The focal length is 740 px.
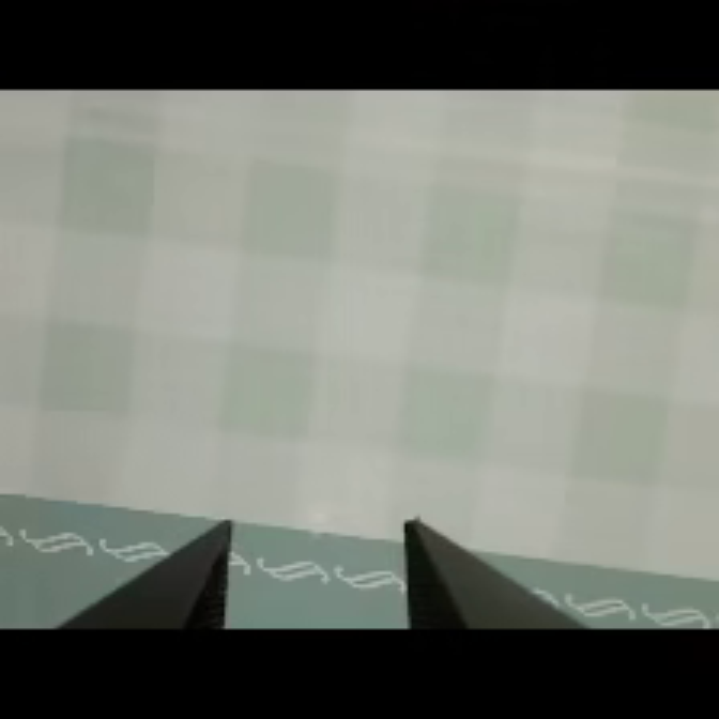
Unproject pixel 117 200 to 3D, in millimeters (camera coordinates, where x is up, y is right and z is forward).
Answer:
(87, -85, 320)

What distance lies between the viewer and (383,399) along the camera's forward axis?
1.076 feet

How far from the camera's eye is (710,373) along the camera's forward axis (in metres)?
0.328

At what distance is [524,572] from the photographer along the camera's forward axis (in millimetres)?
332

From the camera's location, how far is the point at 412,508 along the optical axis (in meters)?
0.330

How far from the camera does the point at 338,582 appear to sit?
33.0 centimetres

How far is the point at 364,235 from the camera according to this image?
324 millimetres

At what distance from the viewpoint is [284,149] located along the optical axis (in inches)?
12.65

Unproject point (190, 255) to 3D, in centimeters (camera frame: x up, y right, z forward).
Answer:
(6.3, -5.3, 32.3)

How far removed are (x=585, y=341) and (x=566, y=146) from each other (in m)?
0.086

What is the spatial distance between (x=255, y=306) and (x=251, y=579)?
122 mm

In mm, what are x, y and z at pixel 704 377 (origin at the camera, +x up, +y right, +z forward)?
(10, 174, 328)

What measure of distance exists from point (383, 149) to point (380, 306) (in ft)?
0.224

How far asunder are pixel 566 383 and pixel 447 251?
3.12 inches

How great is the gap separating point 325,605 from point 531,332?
153mm

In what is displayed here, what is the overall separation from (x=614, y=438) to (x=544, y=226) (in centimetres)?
10.0

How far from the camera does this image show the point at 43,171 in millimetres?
318

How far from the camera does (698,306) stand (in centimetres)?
32.7
